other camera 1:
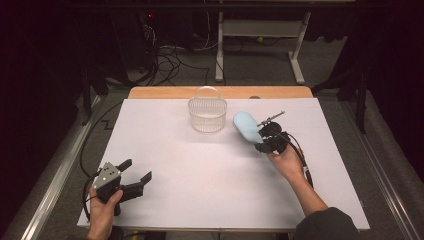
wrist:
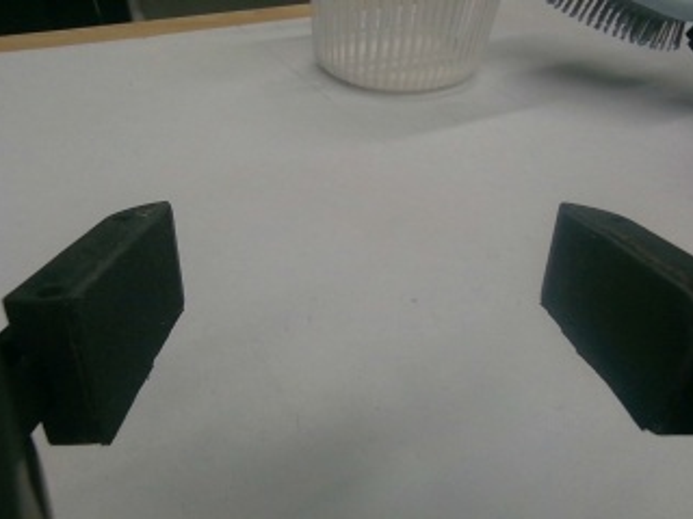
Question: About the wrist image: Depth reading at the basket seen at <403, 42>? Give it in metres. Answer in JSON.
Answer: {"result_m": 0.294}

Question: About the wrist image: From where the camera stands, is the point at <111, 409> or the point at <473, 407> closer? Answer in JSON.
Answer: {"result": "point at <111, 409>"}

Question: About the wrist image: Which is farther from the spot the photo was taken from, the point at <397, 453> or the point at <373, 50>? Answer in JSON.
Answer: {"result": "point at <373, 50>"}

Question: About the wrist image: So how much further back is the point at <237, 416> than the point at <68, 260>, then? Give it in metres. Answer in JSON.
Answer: {"result_m": 0.067}

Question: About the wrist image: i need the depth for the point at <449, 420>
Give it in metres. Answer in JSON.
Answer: {"result_m": 0.151}

